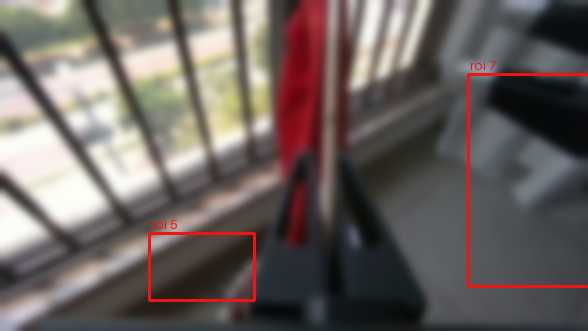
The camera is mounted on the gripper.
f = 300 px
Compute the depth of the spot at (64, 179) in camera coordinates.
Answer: 54.9cm
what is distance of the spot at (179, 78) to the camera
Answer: 56.5cm
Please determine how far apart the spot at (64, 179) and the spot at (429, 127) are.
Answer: 116.2cm
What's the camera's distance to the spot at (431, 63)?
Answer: 111.0cm
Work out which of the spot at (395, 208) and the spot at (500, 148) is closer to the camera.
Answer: the spot at (500, 148)
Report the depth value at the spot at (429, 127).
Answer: 119.8cm
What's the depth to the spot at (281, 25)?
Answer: 61.2cm
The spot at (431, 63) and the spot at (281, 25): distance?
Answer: 72.6cm
